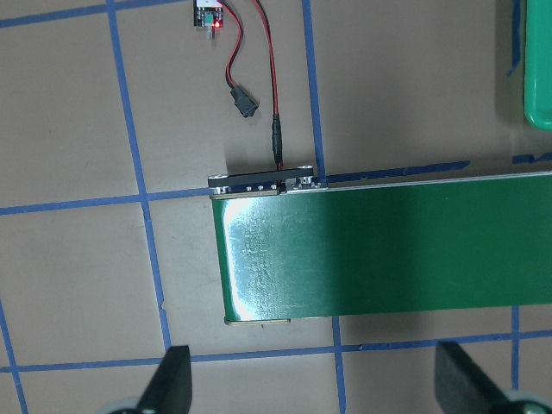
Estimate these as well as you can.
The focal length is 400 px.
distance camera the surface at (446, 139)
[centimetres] About 50.0 centimetres.
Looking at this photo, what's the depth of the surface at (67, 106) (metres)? I'd say 0.520 metres.
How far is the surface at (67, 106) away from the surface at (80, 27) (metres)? My estimate is 0.100 metres.
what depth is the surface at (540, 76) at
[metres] Looks like 0.476 metres.
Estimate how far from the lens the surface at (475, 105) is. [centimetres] Somewhere near 49.1 centimetres.
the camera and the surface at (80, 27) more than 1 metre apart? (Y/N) N
